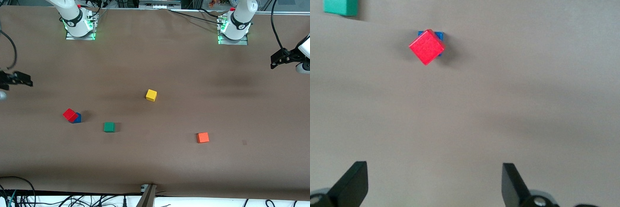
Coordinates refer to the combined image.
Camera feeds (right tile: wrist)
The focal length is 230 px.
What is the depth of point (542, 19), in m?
0.50
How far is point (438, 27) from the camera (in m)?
0.51
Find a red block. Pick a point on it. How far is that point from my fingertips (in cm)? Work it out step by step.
Where the fingertips would meet: at (437, 168), depth ≈ 16.4 cm
Red block: at (426, 47), depth ≈ 43.3 cm
Ahead = object depth - fingertip depth = 43.3 - 16.4 = 26.9 cm
Right of the fingertips ≈ -3.8 cm
Down from the fingertips ≈ -13.1 cm
Distance = √(ahead² + right² + down²) = √(26.9² + (-3.8)² + (-13.1)²) = 30.2 cm
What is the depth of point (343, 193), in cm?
11.6
